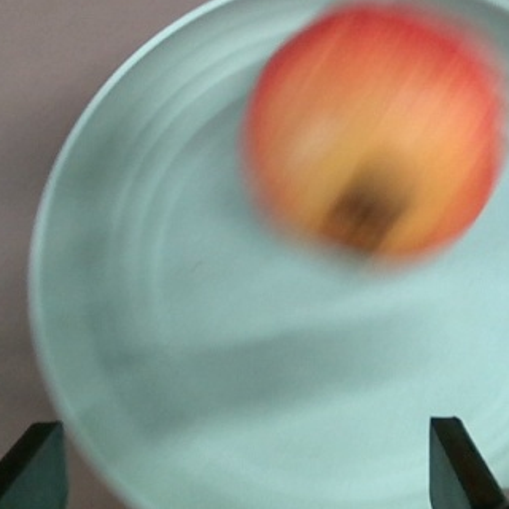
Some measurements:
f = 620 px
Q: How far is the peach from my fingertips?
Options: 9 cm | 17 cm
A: 9 cm
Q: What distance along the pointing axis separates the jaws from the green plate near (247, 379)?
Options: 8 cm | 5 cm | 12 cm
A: 8 cm
